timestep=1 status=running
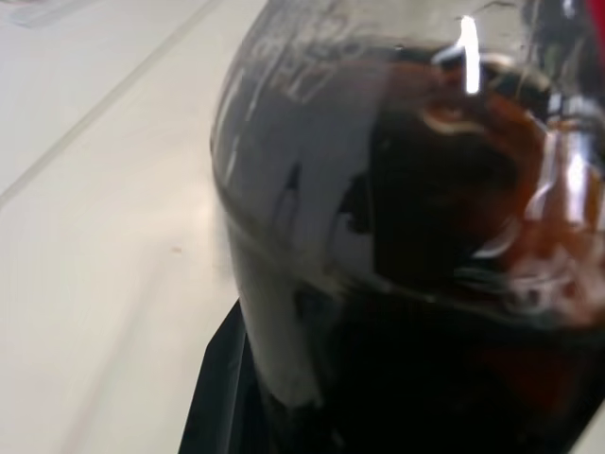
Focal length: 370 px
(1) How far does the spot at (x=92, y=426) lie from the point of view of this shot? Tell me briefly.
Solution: Around 167 mm.
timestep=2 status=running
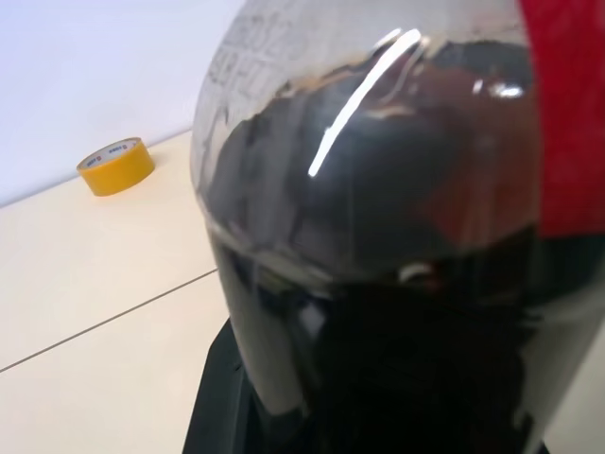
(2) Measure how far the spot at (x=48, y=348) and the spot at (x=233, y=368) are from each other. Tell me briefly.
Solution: 279 mm or so.
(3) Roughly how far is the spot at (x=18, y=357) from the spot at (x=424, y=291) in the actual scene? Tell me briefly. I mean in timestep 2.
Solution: 307 mm or so.
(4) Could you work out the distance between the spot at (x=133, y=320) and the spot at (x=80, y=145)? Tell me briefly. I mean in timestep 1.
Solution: About 172 mm apart.
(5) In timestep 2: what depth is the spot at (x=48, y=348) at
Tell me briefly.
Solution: About 271 mm from the camera.
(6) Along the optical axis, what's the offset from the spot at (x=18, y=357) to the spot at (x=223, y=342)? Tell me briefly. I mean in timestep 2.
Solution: -202 mm, approximately.
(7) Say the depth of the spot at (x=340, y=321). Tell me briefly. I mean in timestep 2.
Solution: Depth: 100 mm.
